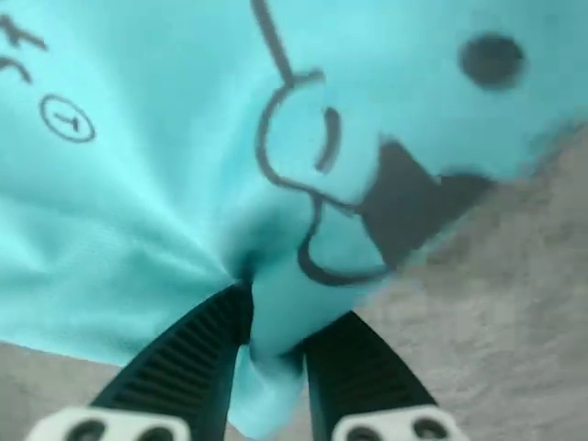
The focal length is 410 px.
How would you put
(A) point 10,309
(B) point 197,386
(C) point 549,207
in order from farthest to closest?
1. (A) point 10,309
2. (C) point 549,207
3. (B) point 197,386

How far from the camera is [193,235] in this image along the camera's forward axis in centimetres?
12.1

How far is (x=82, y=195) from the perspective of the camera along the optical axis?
0.121 metres

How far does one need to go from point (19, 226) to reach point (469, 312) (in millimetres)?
139

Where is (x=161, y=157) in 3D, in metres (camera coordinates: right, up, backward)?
(-0.039, 0.017, -0.114)

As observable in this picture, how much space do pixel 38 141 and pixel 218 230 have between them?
0.179 ft

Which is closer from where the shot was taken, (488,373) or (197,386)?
(197,386)

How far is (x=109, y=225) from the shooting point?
4.89 inches

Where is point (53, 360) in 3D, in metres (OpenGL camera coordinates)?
(-0.083, -0.046, -0.138)

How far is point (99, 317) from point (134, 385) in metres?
0.062

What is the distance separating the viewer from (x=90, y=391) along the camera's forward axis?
14.7 centimetres

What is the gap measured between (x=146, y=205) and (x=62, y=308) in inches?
1.95

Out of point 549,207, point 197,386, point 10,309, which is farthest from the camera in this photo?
point 10,309

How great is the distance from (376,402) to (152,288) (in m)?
0.080

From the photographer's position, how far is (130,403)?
0.079 meters

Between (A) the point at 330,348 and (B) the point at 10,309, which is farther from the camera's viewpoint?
(B) the point at 10,309

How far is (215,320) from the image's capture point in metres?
0.108

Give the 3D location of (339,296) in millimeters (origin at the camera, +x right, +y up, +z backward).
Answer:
(11, -22, -120)

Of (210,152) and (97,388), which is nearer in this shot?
(210,152)

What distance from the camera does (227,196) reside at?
0.116 meters

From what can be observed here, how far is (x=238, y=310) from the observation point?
0.374 ft

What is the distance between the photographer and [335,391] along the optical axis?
0.087 meters

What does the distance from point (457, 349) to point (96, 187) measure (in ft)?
0.402
